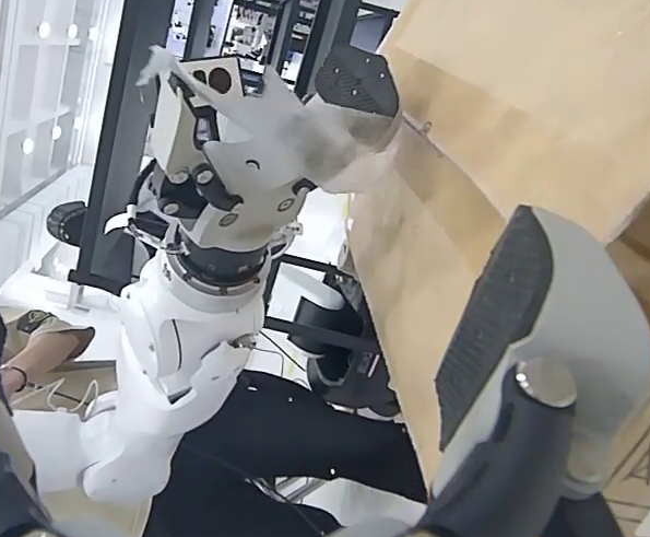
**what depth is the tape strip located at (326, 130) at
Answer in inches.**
Close to 11.5 inches.

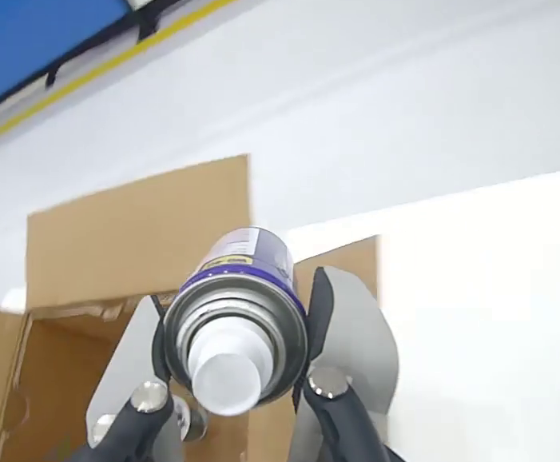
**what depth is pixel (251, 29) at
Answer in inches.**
Close to 73.4 inches.

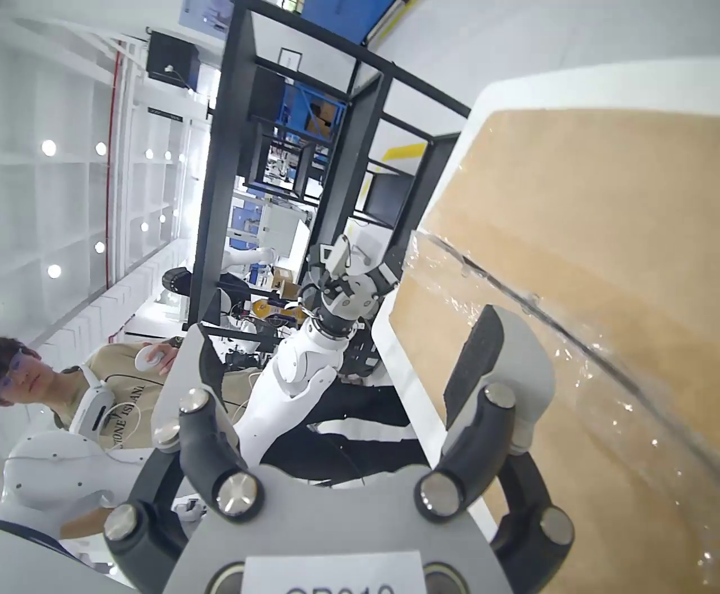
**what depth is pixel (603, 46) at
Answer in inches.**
Close to 33.3 inches.

